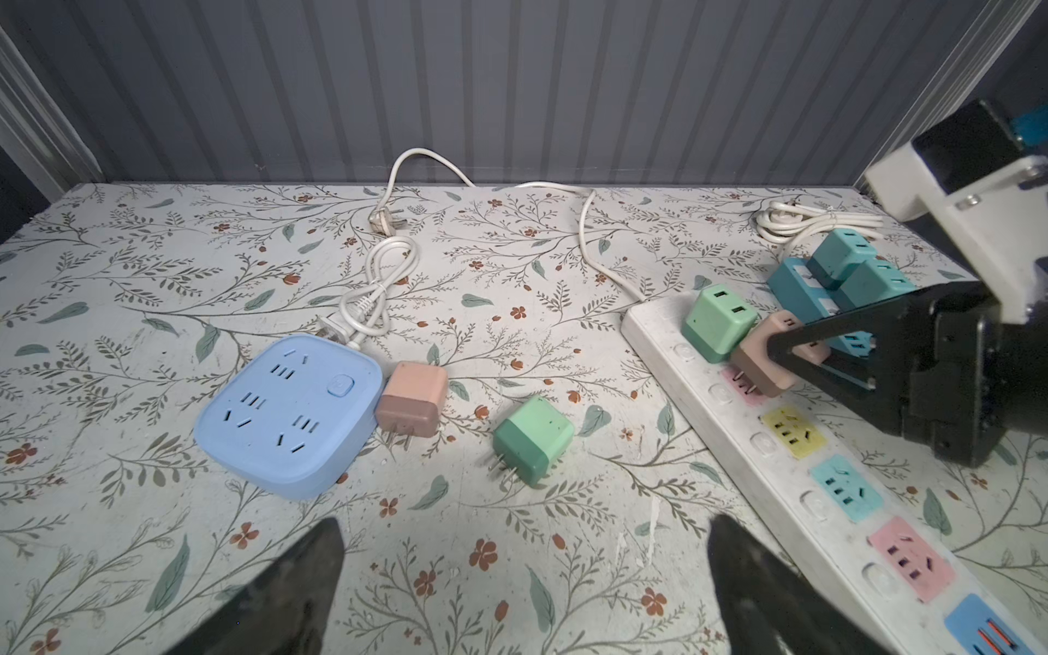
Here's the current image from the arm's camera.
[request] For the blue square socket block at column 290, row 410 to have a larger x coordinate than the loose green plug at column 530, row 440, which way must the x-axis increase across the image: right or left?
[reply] left
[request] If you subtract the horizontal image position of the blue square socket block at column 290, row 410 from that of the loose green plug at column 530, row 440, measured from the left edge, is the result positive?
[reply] yes
